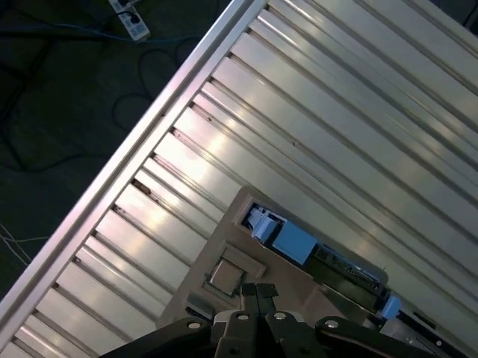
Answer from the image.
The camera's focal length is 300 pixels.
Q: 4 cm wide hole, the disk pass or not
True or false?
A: true
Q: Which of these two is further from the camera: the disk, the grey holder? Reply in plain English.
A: Between the grey holder and the disk, the one that lies farther from the camera is the grey holder.
